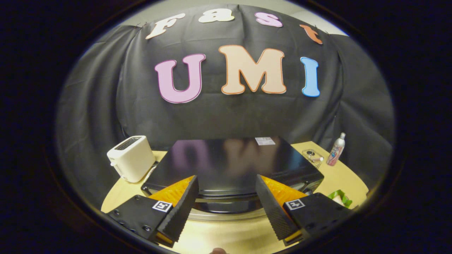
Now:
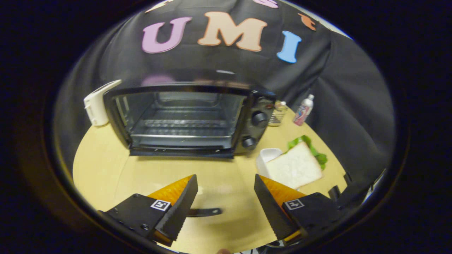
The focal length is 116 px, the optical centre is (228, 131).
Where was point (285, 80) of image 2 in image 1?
[313, 118]
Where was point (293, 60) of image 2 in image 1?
[317, 92]
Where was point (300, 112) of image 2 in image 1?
[334, 153]
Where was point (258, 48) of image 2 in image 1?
[283, 89]
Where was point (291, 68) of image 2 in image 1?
[317, 103]
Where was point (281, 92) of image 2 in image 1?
[312, 131]
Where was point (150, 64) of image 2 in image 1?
[175, 116]
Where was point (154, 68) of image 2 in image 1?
[178, 121]
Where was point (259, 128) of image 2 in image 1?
hidden
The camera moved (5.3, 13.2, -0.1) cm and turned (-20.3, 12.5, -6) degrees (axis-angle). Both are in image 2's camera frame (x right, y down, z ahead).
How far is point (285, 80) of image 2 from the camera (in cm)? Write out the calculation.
In image 1: (313, 118)
Lens distortion: too large to triangulate
Estimated depth ≈ 69.2 cm
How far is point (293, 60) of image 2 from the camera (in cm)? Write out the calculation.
In image 1: (317, 92)
Lens distortion: too large to triangulate
Estimated depth ≈ 55.8 cm
